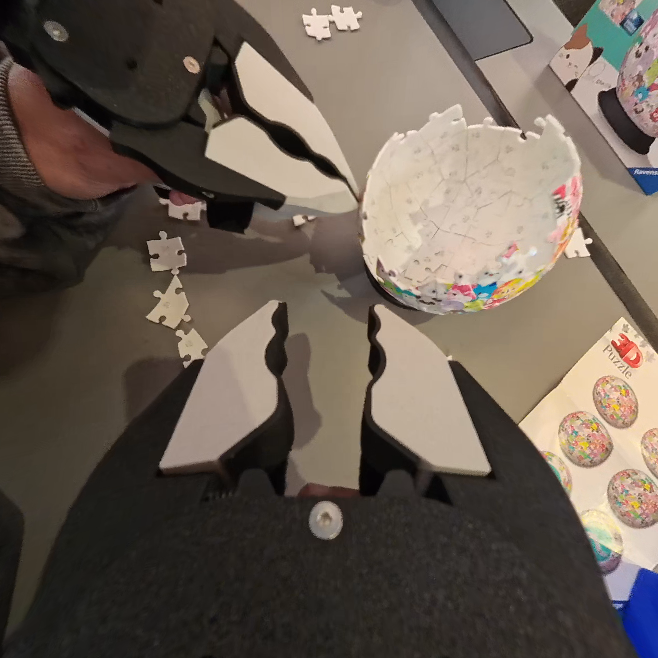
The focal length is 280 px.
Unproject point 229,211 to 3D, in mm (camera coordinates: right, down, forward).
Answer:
(-56, -66, 155)

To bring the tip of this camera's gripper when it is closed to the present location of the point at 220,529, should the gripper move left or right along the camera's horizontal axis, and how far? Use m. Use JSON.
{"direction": "left", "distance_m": 0.018}

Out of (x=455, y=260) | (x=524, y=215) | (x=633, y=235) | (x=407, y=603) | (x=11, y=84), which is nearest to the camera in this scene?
(x=407, y=603)

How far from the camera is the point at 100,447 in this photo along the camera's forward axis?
19.8cm

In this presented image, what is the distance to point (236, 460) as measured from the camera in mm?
63

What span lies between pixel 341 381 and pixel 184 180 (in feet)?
0.550

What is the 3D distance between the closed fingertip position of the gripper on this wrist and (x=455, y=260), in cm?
12.5

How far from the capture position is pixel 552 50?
0.330 m

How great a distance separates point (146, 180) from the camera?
15.8 cm

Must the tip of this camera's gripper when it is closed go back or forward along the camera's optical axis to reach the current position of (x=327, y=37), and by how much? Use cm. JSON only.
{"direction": "forward", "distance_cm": 15.3}

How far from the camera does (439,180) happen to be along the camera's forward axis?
0.684ft

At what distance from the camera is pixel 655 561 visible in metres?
0.221

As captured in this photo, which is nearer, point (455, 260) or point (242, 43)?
point (242, 43)

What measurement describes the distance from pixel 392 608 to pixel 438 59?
1.477 ft

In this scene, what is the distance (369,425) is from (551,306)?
27.9 centimetres

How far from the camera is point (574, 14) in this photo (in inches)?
55.06

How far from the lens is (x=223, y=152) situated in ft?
0.415

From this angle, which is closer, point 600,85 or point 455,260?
point 455,260

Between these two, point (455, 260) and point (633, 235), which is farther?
point (633, 235)

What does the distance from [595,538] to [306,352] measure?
0.274 metres

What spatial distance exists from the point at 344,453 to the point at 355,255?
0.168m

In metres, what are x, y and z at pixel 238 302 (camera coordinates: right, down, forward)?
(-0.076, -0.022, 0.230)

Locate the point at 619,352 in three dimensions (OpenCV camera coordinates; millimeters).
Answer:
(271, 22, 258)

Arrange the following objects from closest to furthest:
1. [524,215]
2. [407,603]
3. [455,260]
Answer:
[407,603]
[524,215]
[455,260]

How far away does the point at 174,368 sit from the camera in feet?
0.702

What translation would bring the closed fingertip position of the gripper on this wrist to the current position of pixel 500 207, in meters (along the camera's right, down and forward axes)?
(0.121, -0.075, 0.051)

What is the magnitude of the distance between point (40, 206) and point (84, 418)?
14.3 centimetres
